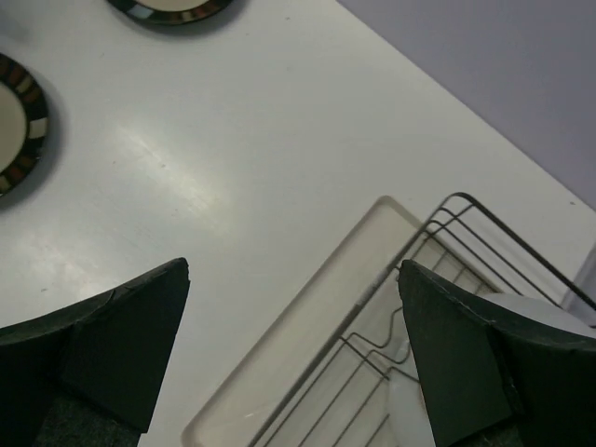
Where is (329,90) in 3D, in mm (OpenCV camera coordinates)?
(35, -194, 544)

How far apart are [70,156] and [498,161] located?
61.0 centimetres

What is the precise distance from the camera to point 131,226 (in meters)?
0.470

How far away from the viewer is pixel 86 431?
0.272ft

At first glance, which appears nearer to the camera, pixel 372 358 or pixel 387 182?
pixel 372 358

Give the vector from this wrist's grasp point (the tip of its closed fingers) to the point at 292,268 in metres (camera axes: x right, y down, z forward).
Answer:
(-0.011, 0.044, 0.336)

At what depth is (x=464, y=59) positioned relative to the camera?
0.510 meters

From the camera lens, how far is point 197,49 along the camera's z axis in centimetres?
53.1

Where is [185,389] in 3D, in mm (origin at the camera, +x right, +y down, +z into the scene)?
(-145, 204, 441)

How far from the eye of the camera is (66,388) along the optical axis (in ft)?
0.248

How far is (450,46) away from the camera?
50.9cm

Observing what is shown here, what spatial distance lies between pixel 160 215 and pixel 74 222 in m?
0.107

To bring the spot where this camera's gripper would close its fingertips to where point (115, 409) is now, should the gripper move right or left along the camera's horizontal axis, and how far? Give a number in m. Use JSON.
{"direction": "left", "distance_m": 0.044}

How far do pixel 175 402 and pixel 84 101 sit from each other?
0.414m

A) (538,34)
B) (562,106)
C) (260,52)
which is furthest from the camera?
(260,52)

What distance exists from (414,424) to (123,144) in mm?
509

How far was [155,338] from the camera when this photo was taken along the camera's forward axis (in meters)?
0.118

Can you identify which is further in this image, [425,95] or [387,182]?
[425,95]

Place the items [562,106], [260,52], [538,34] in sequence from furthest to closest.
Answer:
[260,52], [562,106], [538,34]

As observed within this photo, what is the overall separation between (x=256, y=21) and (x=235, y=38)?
0.045 metres

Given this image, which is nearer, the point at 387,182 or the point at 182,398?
the point at 182,398

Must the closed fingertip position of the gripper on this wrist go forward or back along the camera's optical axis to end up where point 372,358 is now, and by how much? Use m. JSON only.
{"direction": "forward", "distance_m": 0.292}

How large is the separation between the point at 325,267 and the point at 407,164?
19.6cm

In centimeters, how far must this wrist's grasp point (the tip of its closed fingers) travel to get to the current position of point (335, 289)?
32.0

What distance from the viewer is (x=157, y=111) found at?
505 mm

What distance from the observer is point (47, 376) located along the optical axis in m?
0.070

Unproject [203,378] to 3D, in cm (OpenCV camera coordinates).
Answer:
(-12.5, 19.2, 44.6)
